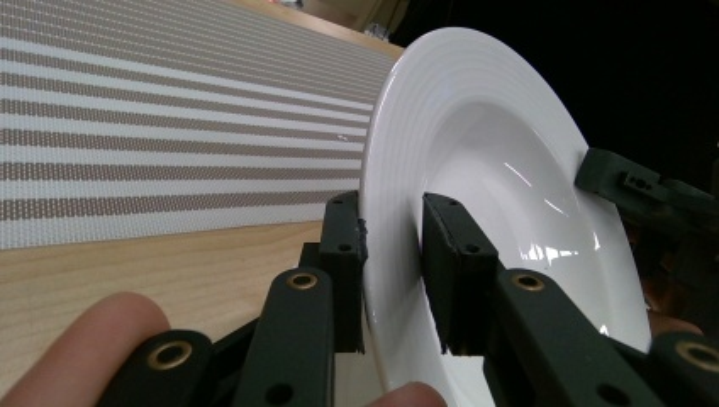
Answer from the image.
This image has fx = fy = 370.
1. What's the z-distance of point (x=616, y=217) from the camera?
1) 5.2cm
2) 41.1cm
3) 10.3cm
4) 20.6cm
4
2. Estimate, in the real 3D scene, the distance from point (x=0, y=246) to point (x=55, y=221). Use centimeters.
2.0cm
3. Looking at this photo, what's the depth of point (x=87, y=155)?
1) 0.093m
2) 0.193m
2
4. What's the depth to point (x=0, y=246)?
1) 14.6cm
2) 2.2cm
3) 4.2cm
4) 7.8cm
1
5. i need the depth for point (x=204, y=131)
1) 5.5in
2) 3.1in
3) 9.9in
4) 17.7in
3
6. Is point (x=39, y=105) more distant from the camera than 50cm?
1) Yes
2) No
2
